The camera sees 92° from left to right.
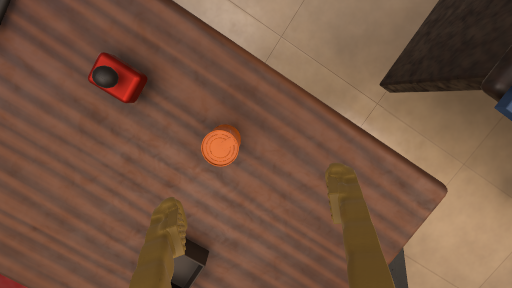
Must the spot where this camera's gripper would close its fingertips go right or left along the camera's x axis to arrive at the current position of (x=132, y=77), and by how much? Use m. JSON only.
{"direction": "left", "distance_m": 0.208}

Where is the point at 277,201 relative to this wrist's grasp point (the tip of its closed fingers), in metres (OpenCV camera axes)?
(0.046, 0.084, 0.347)

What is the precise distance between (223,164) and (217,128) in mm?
66

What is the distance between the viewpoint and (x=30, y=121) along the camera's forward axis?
1.570 feet

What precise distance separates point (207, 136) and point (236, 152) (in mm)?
55

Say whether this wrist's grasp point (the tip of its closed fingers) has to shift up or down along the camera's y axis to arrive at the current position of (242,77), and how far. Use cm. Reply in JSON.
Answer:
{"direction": "up", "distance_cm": 16.2}

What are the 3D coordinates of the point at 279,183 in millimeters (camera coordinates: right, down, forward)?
(48, 81, 510)

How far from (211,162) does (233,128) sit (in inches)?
3.50

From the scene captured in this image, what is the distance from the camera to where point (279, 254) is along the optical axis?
0.54 meters

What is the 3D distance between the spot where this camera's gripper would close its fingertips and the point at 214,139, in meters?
0.25

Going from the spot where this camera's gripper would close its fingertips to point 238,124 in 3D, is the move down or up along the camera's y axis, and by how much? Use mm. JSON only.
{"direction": "up", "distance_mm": 74}

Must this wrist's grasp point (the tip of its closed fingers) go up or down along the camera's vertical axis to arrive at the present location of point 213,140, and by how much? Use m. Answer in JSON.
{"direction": "up", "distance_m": 0.042}

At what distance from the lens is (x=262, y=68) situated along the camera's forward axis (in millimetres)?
468

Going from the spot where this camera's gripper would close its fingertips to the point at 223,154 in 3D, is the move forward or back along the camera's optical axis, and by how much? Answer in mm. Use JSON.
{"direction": "forward", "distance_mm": 244}

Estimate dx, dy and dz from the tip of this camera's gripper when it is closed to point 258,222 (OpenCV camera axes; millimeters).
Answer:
(6, 131, 356)

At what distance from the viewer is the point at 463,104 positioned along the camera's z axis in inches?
50.55

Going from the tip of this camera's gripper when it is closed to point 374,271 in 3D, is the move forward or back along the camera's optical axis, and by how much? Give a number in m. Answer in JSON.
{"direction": "back", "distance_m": 0.096}

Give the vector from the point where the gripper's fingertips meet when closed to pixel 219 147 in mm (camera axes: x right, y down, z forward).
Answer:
(-60, -30, 241)

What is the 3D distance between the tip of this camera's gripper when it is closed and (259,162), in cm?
33.1

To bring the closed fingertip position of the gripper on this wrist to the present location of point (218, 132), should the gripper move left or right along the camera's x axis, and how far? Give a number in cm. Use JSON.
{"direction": "left", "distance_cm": 6.1}
